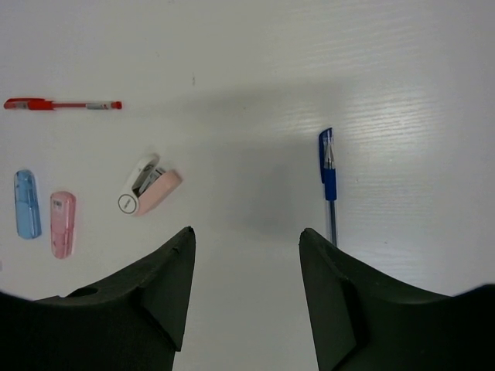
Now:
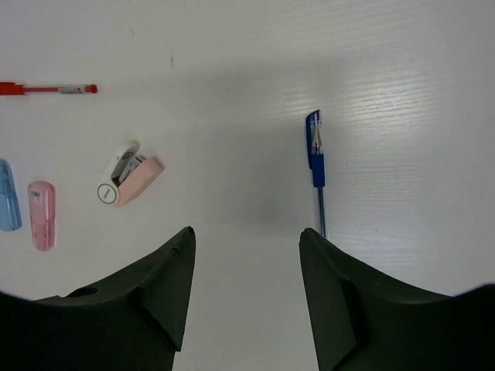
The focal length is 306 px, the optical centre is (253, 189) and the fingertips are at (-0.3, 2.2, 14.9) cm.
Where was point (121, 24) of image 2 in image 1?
[147, 46]
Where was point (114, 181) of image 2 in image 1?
[134, 192]
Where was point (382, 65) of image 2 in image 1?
[390, 87]
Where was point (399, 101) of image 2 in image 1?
[407, 120]
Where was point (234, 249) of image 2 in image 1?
[245, 257]
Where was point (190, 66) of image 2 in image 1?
[210, 86]
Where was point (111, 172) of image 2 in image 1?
[132, 183]
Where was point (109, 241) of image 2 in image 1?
[126, 250]
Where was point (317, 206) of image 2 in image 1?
[328, 218]
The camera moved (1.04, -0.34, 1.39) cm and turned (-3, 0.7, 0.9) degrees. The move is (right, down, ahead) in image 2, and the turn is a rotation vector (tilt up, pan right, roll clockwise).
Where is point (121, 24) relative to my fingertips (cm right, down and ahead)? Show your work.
In image 1: (147, 46)
Lens distortion: small, but the point shifts too little to triangulate reliably
Estimated depth ≈ 27.3 cm
Right of the camera ≈ -11.9 cm
Down from the camera ≈ -15.0 cm
From the fingertips = (right, down, depth) - fingertips = (-11.9, -15.0, 27.3) - (-0.3, 2.2, 14.9) = (-11.6, -17.2, 12.4) cm
Between the fingers? no
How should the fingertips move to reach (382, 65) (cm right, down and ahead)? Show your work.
In image 1: (390, 87)
Lens distortion: small
With the camera's turn undone = (390, 87) rotated by (3, -0.7, -0.9) degrees = (386, 67)
Parallax in x = 386 - 382 = 4 px, too small to triangulate
Estimated depth ≈ 23.7 cm
Right of the camera ≈ 10.2 cm
Down from the camera ≈ -9.7 cm
From the fingertips = (right, down, depth) - fingertips = (10.2, -9.7, 23.7) - (-0.3, 2.2, 14.9) = (10.5, -11.9, 8.8) cm
Between the fingers? no
